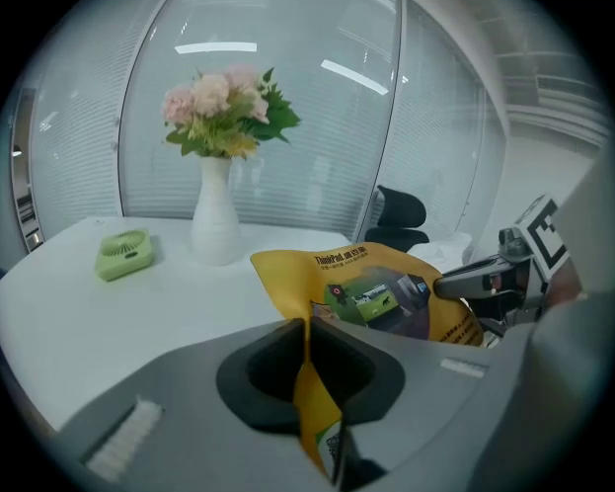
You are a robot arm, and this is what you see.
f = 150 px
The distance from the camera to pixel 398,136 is 516 millimetres.
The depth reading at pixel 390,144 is 524 millimetres.
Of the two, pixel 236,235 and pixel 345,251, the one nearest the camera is pixel 345,251.
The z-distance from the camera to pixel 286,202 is 549 millimetres.
